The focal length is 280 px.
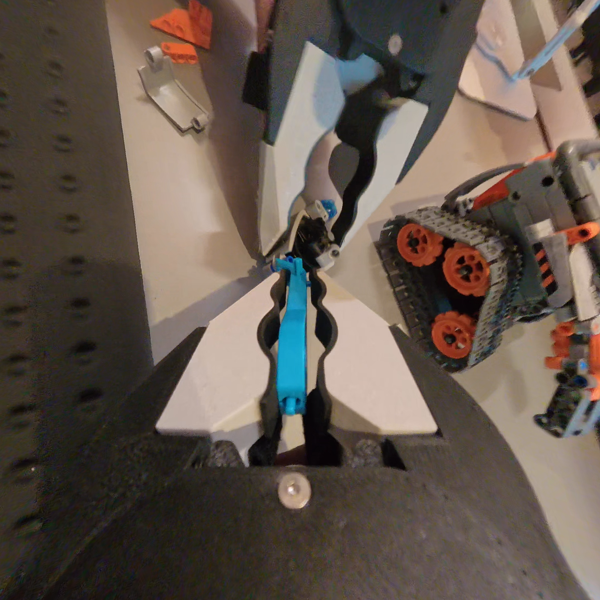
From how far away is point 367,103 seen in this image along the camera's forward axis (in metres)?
0.15

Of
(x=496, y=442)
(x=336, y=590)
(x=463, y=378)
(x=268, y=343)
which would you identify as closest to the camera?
(x=336, y=590)

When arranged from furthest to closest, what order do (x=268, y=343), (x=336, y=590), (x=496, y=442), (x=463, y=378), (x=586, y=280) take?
1. (x=463, y=378)
2. (x=586, y=280)
3. (x=268, y=343)
4. (x=496, y=442)
5. (x=336, y=590)

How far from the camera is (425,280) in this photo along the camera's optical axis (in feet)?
0.78

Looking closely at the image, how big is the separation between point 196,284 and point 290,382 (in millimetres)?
118

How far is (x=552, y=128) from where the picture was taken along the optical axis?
0.40 metres

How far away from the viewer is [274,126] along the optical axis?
0.411ft

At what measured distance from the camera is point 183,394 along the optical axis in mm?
70

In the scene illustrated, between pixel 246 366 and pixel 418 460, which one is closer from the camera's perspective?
pixel 418 460

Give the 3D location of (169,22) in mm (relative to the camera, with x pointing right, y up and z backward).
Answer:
(-92, 193, -193)

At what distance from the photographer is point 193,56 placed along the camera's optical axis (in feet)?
0.64

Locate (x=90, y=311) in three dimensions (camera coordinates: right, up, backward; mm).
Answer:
(-100, -6, -132)

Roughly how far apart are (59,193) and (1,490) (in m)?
0.13

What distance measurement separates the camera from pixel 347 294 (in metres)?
0.11

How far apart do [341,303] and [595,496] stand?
1.296ft

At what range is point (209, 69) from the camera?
0.20 metres

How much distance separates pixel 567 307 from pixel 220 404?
186 millimetres

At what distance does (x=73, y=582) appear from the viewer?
39 mm

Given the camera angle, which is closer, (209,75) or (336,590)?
(336,590)

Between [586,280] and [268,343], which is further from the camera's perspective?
[586,280]

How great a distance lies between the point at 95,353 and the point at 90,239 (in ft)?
0.19

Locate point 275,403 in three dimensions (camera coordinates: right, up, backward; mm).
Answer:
(-7, -29, -77)

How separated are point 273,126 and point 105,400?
147 mm
